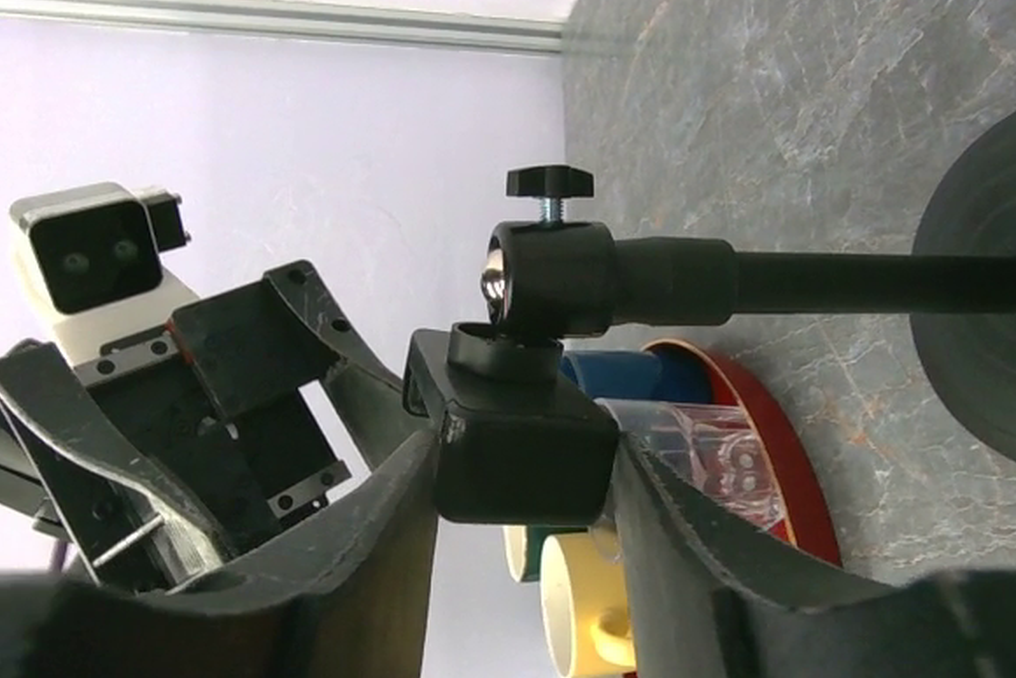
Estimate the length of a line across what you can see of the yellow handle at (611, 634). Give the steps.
Physical size ≈ 2.6 cm
Edge pixels: (608, 612), (617, 665)
Size in the image = √((617 − 608)² + (665 − 612)²) = 54 px
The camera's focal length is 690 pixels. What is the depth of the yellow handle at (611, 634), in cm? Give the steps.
Depth = focal length × physical size ÷ size in the image = 690 × 2.6 ÷ 54 = 33.2 cm
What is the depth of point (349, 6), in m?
0.77
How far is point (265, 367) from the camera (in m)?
0.28
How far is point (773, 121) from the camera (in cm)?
35.7
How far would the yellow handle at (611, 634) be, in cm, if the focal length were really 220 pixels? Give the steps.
Depth = focal length × physical size ÷ size in the image = 220 × 2.6 ÷ 54 = 10.6 cm
